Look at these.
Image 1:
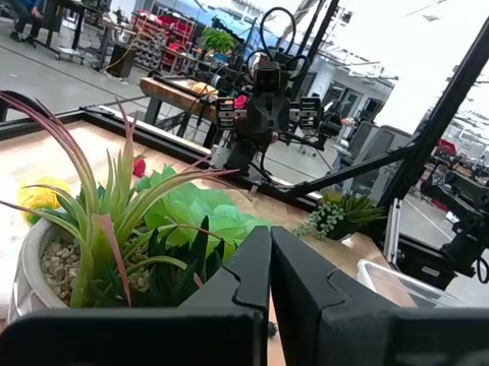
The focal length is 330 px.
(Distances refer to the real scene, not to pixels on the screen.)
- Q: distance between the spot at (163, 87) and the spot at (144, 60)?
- 3.30 meters.
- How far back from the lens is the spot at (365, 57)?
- 3.87 meters.
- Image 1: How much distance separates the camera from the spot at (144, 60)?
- 4.64 meters.
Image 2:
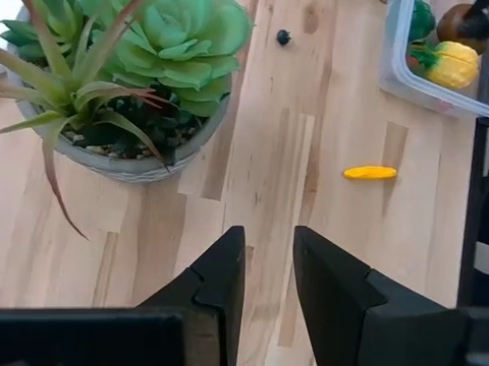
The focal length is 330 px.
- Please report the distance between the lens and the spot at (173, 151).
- 0.19 meters.
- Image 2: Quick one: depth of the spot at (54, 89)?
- 0.15 meters.
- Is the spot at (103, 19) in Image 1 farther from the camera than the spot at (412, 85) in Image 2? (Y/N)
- Y.
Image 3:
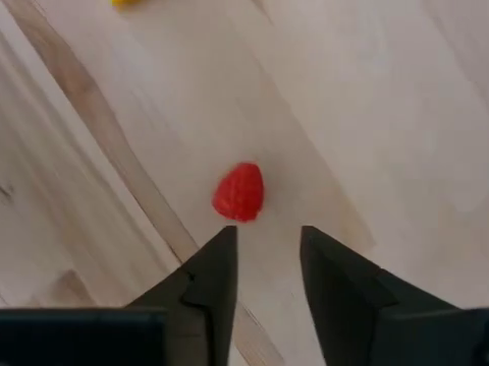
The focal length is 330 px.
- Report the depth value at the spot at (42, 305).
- 0.16 meters.
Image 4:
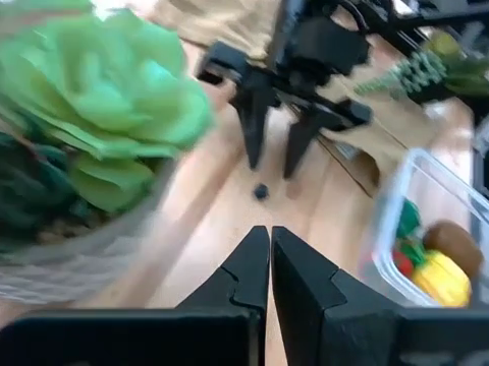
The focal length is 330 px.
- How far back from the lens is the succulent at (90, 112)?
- 0.13 meters.
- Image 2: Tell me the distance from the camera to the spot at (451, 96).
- 0.34 meters.
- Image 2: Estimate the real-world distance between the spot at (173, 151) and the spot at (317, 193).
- 0.21 meters.
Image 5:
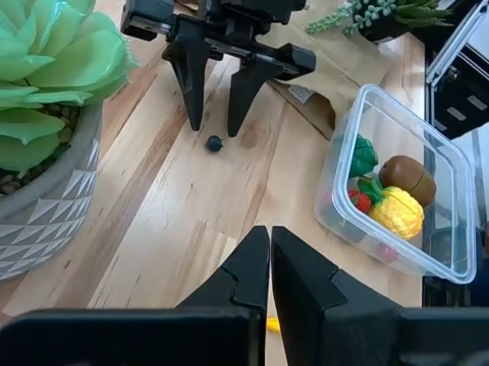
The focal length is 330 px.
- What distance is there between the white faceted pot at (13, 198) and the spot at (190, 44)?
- 0.20 meters.
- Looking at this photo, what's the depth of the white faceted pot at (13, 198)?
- 0.12 meters.
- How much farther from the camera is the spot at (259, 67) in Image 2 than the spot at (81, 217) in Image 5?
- 0.15 meters.
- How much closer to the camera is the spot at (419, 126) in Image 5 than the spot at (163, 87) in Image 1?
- 1.36 meters.
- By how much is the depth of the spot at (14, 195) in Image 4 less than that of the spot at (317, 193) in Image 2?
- 0.26 meters.
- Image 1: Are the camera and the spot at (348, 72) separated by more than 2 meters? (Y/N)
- Y.
